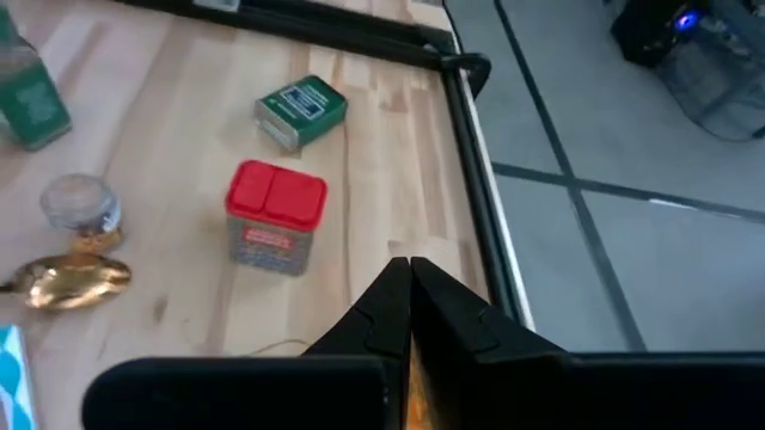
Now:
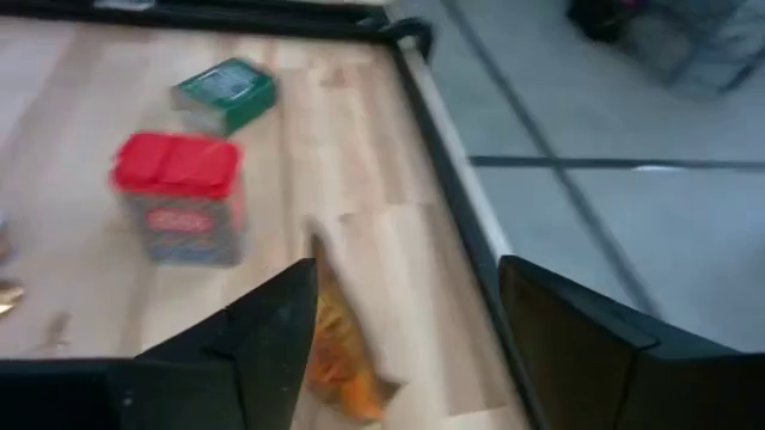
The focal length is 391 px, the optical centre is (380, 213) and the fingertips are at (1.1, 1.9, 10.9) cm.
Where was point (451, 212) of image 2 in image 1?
[481, 248]
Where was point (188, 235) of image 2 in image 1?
[271, 249]
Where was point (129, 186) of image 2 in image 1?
[238, 211]
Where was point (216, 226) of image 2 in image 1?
[296, 247]
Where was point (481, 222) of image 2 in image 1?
[508, 268]
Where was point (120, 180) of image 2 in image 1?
[233, 206]
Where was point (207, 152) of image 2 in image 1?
[303, 188]
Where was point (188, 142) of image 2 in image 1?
[286, 175]
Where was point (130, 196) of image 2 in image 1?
[236, 216]
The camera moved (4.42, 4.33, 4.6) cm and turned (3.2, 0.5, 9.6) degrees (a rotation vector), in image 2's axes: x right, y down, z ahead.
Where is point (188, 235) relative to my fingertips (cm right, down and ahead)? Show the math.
Same point in image 1: (271, 249)
Lens distortion: small
Corrected for the turn = (271, 249) rotated by (-3.2, -0.5, -9.6) degrees = (276, 289)
Shift in x = 276 - 188 = 88 px
Pixels from centre = 276 - 380 = -104 px
Depth = (focal length * move right - pixels from centre * move ahead) / shift = (391 * 4.42 - (-104) * 4.6) / 88 = (1728.22 - (-478.4)) / 88 = 2206.62 / 88 = 25.1 cm
Right of the camera: about -12.5 cm
Down from the camera: about 1.5 cm
From the fingertips = (right, down, depth) - fingertips = (-12.5, 1.5, 25.1) - (1.1, 1.9, 10.9) = (-13.6, -0.4, 14.2) cm
Would the fingertips close on that exact spot? no
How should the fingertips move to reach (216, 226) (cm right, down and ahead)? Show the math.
Same point in image 1: (296, 247)
Lens distortion: small
Corrected for the turn = (296, 247) rotated by (-3.2, -0.5, -9.6) degrees = (301, 283)
Shift in x = 301 - 216 = 85 px
Pixels from centre = 301 - 380 = -79 px
Depth = (focal length * move right - pixels from centre * move ahead) / shift = (391 * 4.42 - (-79) * 4.6) / 85 = (1728.22 - (-363.4)) / 85 = 2091.62 / 85 = 24.6 cm
Right of the camera = (x - centre x) * depth / focal length = (216 - 380) * 24.6 / 391 = -10.3 cm
Down from the camera = (y - centre y) * depth / focal length = (226 - 213) * 24.6 / 391 = 0.8 cm
From the fingertips = (right, down, depth) - fingertips = (-10.3, 0.8, 24.6) - (1.1, 1.9, 10.9) = (-11.4, -1.1, 13.7) cm
Would the fingertips close on that exact spot? no
